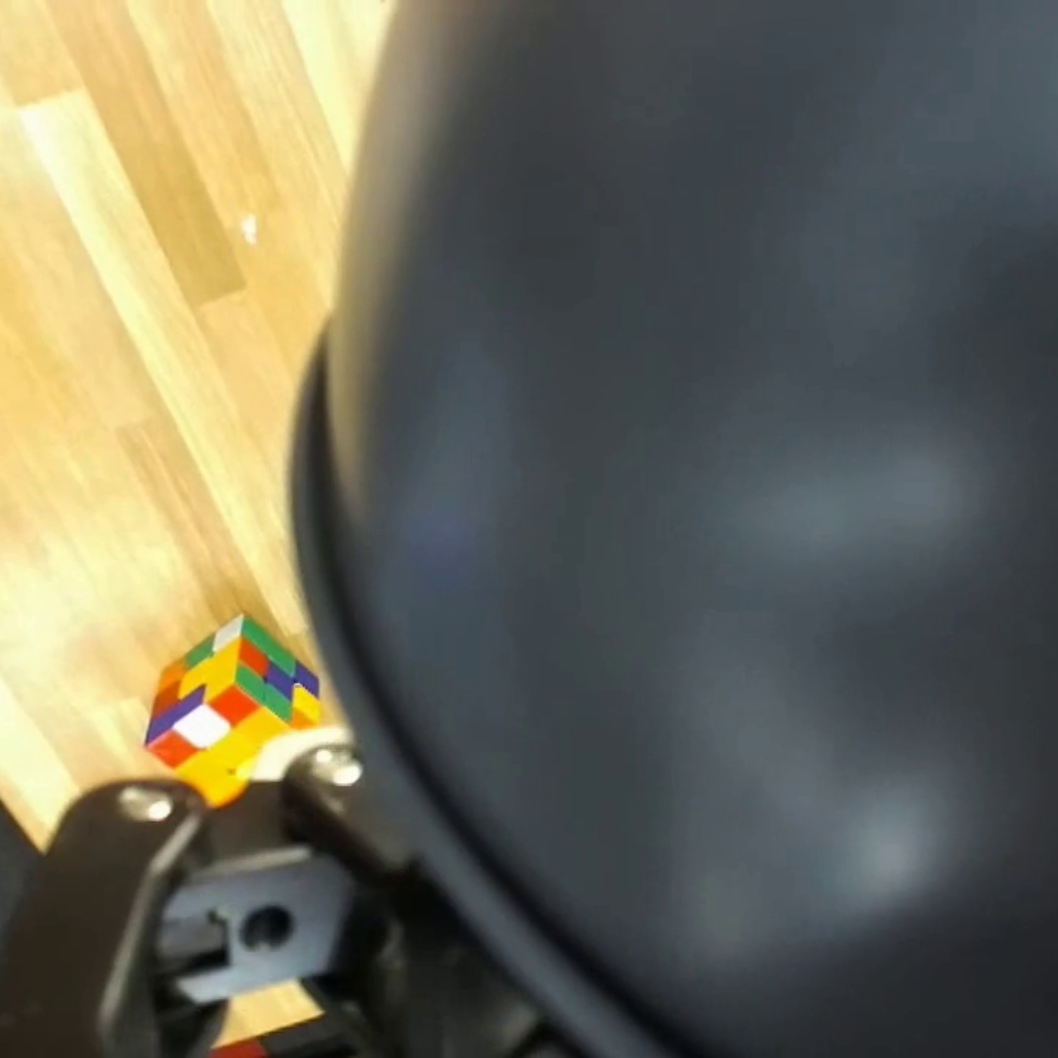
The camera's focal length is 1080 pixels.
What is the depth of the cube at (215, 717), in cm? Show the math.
True size: about 7.5 cm
Edges: (163, 761), (292, 654)
Size in pixels = sqrt((292 - 163)^2 + (761 - 654)^2) = 168 px
Depth = focal length * true size / size in pixels = 1080 * 7.5 / 168 = 48.2 cm
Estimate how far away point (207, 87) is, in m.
0.397
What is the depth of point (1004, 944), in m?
0.067
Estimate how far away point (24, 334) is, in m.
0.432
